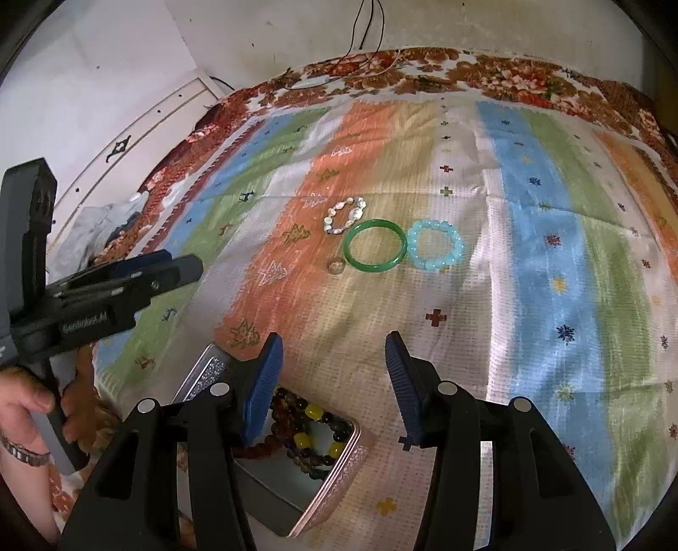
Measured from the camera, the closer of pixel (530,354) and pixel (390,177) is pixel (530,354).
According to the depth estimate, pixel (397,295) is 10.0 inches from the camera.
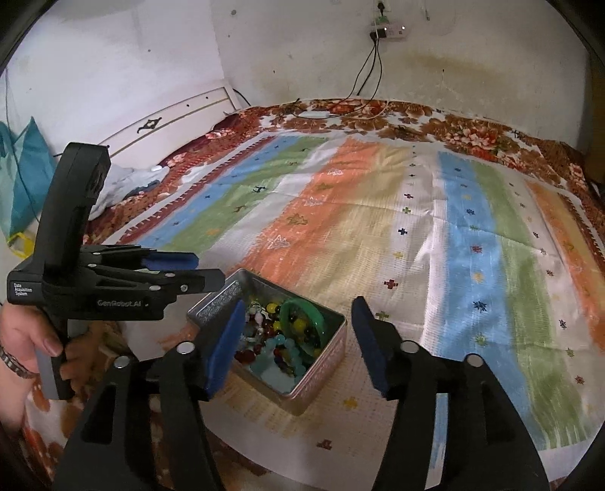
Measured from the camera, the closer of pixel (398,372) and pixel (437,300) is pixel (398,372).
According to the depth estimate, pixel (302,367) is 8.5 inches from the camera.
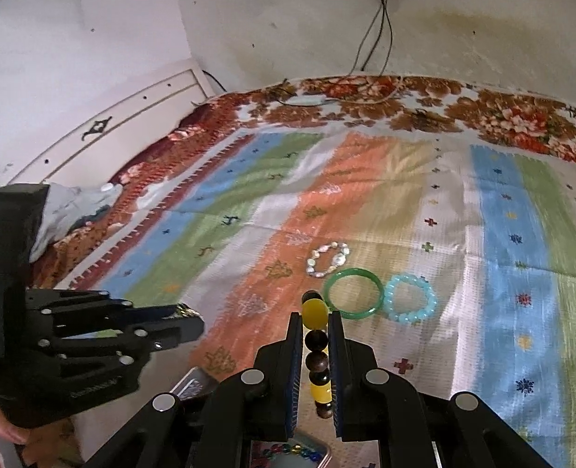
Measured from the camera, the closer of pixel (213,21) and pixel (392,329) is pixel (392,329).
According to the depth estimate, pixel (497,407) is 7.1 inches from the camera.
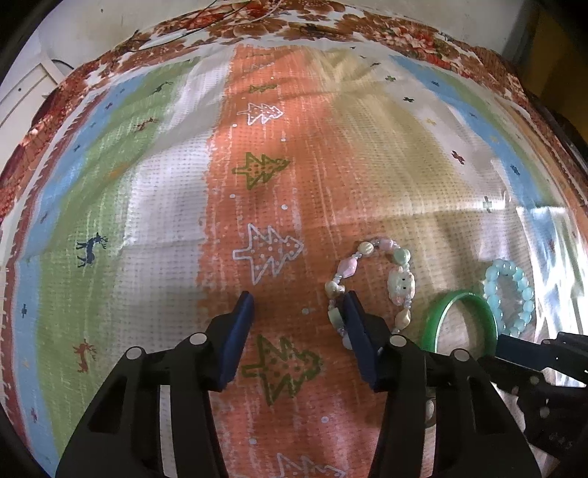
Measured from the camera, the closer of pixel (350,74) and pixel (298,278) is pixel (298,278).
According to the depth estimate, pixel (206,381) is 2.4 inches from the camera.
